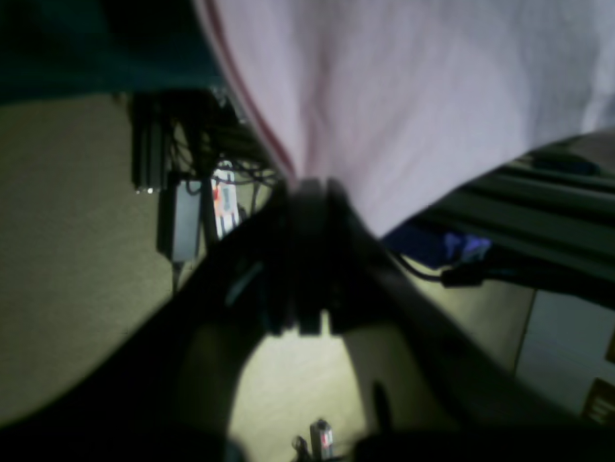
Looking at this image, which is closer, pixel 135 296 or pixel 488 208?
pixel 488 208

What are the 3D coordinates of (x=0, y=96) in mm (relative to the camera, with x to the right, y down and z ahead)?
(-83, -36, 97)

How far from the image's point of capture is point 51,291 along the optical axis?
890 mm

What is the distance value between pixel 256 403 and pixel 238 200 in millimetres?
818

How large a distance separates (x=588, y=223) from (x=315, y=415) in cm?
152.8

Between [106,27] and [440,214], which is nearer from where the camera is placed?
[106,27]

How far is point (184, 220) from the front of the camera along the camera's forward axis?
3.112 ft

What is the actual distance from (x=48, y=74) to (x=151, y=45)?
2.8 cm

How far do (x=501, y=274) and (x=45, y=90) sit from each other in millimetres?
390

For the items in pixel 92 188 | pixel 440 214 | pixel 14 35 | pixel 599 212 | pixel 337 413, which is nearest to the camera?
pixel 14 35

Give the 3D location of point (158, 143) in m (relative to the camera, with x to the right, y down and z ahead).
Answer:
(-0.359, -0.209, 0.878)

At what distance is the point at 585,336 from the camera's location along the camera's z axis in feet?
8.584

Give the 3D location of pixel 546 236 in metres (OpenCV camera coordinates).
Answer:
(0.197, 0.005, 0.300)

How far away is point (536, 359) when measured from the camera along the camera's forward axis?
2.925m

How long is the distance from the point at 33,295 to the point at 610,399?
3.475m

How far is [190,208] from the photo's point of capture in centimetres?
95.0

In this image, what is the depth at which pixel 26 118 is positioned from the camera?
77.2cm

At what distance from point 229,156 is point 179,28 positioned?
762 millimetres

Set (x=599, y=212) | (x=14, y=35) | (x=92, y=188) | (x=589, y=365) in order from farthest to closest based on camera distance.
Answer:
1. (x=589, y=365)
2. (x=92, y=188)
3. (x=599, y=212)
4. (x=14, y=35)

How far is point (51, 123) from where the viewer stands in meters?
0.799

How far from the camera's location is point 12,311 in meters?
0.853

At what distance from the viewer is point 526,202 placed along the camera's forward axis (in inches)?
12.09

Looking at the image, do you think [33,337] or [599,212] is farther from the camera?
[33,337]
